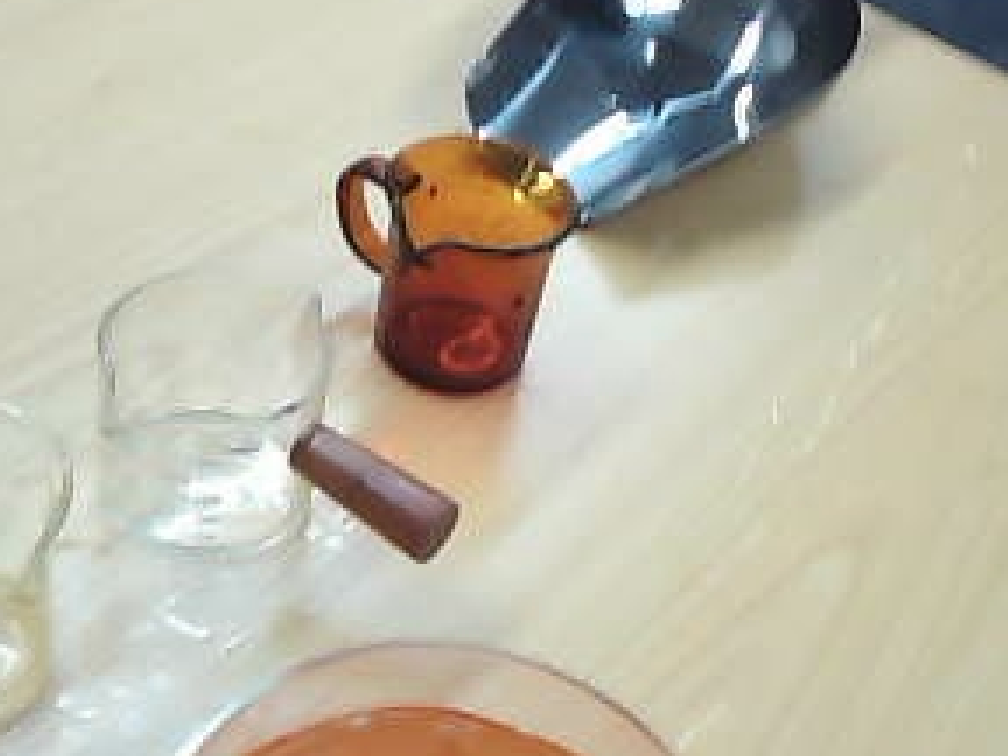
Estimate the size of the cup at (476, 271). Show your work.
Real size ≈ 7.7 cm
Opposite edges: (435, 136), (508, 377)
Size in the image = √((508 - 435)² + (377 - 136)²) = 252 px
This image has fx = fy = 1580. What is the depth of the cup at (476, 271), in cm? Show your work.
Distance from the camera = focal length · real size / size in the image = 1580 · 7.7 / 252 = 48.3 cm
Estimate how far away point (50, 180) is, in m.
0.531
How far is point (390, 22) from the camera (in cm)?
64.2
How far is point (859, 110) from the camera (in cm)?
67.3
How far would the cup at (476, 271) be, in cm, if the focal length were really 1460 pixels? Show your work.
Distance from the camera = focal length · real size / size in the image = 1460 · 7.7 / 252 = 44.6 cm
